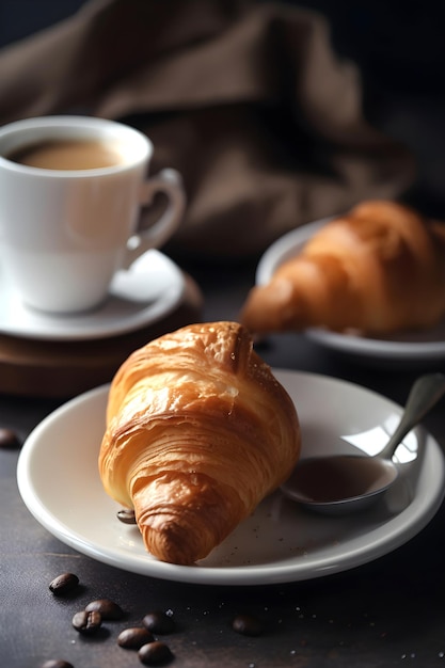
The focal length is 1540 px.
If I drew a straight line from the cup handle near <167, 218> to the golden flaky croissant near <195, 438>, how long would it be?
197 millimetres
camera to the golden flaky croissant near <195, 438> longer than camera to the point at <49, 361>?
no
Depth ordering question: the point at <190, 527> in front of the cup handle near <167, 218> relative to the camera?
yes
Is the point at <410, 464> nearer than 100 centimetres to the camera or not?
yes
